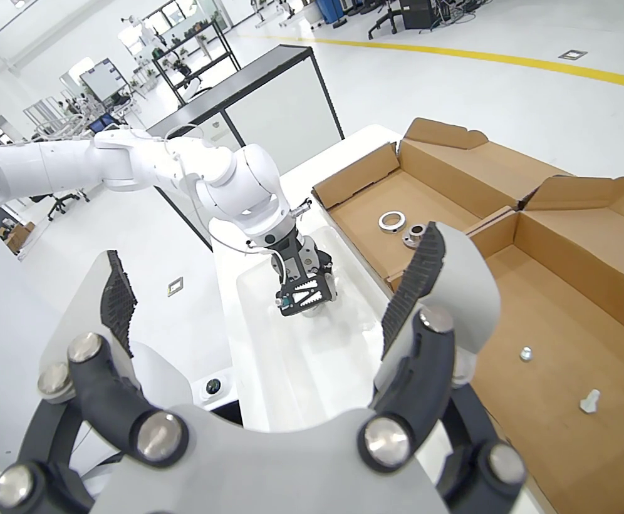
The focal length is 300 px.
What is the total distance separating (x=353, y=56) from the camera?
331.7 cm

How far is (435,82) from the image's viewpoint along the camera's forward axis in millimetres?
2274

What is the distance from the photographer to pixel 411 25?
314.0 centimetres

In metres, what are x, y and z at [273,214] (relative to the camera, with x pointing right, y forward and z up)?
(-0.059, 0.412, 0.057)

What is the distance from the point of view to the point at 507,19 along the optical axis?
252.6 cm

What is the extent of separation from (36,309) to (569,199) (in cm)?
78.1

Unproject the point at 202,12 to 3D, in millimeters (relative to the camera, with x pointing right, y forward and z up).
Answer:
(-1851, 4529, 4128)

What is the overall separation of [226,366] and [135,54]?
5839 mm

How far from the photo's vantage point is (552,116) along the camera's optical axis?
1.611 metres

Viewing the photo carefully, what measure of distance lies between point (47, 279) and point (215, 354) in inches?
97.33

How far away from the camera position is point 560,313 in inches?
16.17

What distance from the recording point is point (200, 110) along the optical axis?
98.4 centimetres

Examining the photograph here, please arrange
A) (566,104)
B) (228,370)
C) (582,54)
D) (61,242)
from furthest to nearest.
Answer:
(61,242), (582,54), (566,104), (228,370)

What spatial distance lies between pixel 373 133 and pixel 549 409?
0.736 metres

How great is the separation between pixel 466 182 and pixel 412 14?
357.1 centimetres

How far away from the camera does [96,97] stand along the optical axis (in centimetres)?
420.1

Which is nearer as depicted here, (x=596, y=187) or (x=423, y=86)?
(x=596, y=187)

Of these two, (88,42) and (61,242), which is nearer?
(61,242)

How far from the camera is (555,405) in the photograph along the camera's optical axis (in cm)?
35.2

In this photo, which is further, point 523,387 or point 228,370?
point 228,370

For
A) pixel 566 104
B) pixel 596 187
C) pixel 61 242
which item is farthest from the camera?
pixel 61 242

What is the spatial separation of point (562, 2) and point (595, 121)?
177.8cm

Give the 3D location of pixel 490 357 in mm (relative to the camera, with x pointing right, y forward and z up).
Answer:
(221, 406, -127)
